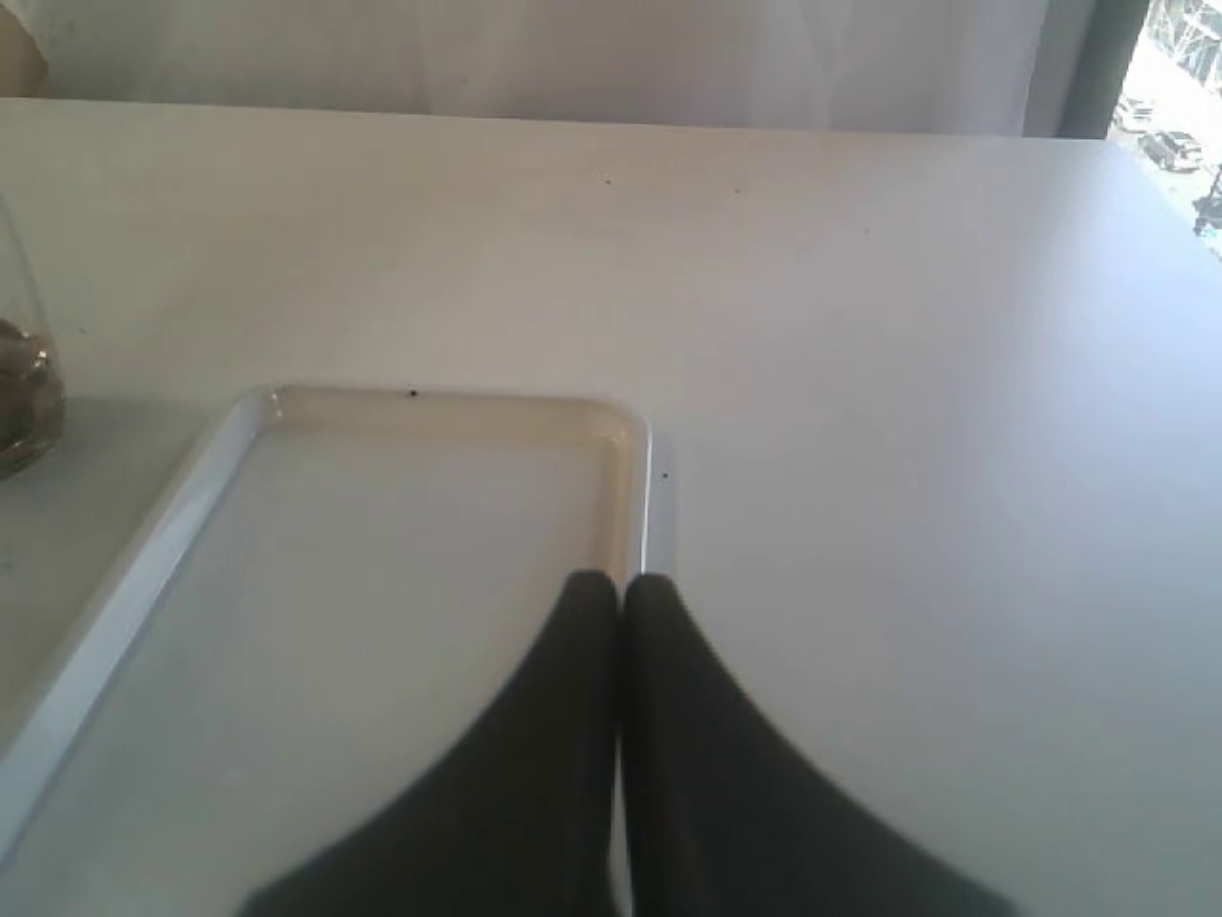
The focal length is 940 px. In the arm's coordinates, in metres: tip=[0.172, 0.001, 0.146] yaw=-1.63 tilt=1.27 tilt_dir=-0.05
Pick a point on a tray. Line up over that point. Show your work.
Tray: pixel (230, 478)
Going straight down, the gripper lands: below the image
Error right in the image: about -0.159 m
Error up in the image: about 0.220 m
Image right, in the arm's axes = (cos(yaw), sin(yaw)) = (cos(-1.63), sin(-1.63)) = (-0.059, -0.998)
Image up, in the arm's axes = (-sin(yaw), cos(yaw)) = (0.998, -0.059)
Move = error right * image right + error up * image up = -0.159 * (-0.059, -0.998) + 0.220 * (0.998, -0.059) = (0.229, 0.146) m
Target = tip + move = (0.172, 0.001) + (0.229, 0.146) = (0.401, 0.147) m
Length of the move = sqrt(0.229^2 + 0.146^2) = 0.272 m
Already lined up (within 0.02 m)? 0.272 >= 0.02, so no
